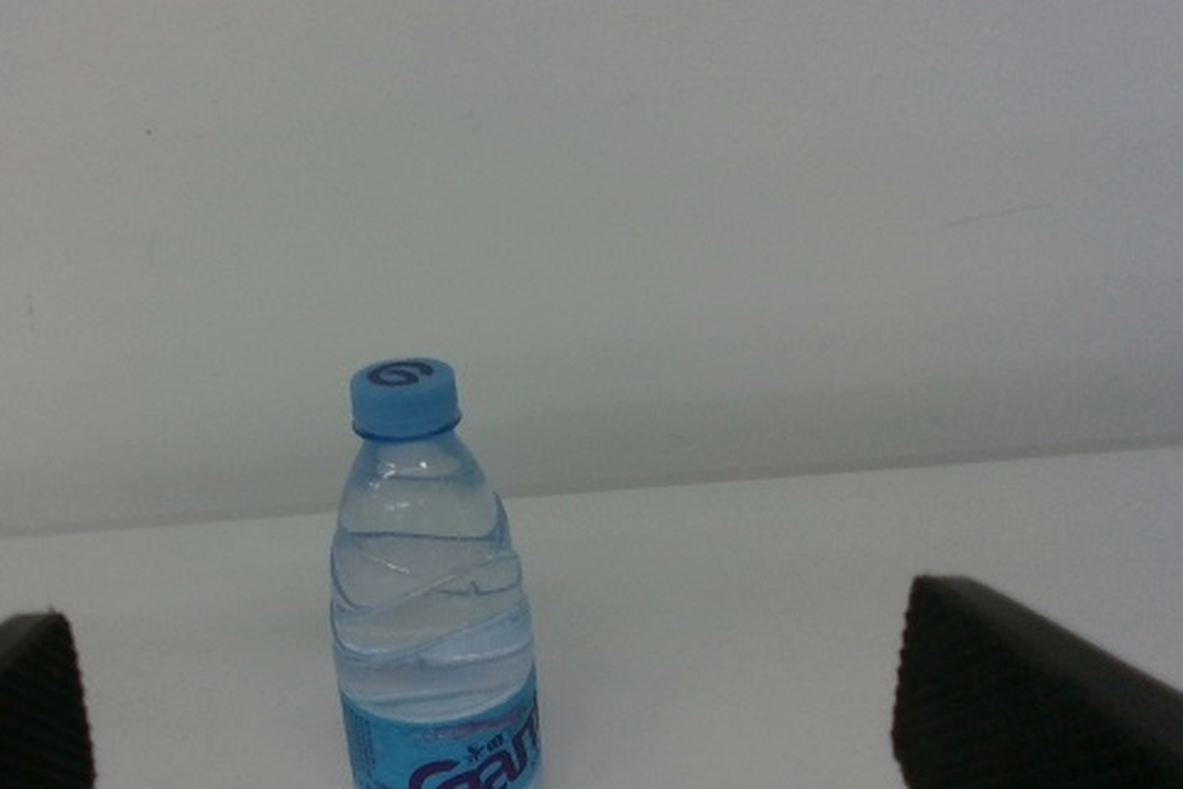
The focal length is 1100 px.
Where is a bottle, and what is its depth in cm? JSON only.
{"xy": [434, 640], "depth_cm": 32.3}
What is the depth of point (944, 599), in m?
0.11
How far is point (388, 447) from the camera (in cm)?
31.3
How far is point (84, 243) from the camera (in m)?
0.59
